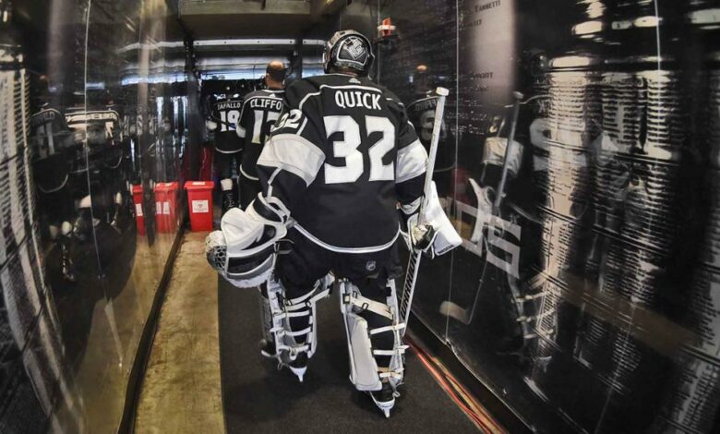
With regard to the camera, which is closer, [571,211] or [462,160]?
[571,211]

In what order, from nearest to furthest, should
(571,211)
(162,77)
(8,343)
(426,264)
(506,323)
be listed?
(8,343) < (571,211) < (506,323) < (426,264) < (162,77)

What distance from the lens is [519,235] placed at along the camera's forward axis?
70.9 inches

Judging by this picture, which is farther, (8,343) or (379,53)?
(379,53)

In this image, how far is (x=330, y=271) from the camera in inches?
82.7

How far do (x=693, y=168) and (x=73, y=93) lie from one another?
1.63 m

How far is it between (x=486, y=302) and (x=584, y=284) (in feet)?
2.09

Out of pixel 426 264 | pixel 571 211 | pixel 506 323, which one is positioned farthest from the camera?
pixel 426 264

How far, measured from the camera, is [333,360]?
2553mm

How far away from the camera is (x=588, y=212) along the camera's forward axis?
4.67 ft

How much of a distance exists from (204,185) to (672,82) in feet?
14.7

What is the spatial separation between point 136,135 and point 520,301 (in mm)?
2050

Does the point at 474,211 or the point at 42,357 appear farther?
the point at 474,211

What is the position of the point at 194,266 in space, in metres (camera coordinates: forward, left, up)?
(4.03, 1.43, -0.43)

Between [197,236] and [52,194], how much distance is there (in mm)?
3933

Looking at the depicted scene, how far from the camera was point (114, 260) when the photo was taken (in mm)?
1859

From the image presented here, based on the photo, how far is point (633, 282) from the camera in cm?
128

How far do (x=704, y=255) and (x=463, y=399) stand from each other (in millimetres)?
1384

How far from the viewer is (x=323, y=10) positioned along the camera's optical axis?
4.35 metres

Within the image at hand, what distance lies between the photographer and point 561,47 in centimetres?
147

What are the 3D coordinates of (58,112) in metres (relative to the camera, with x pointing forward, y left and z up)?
(1.17, 0.76, 0.26)

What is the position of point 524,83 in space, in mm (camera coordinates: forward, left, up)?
(1685, -596, 482)

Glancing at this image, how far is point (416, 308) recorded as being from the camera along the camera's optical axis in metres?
2.96
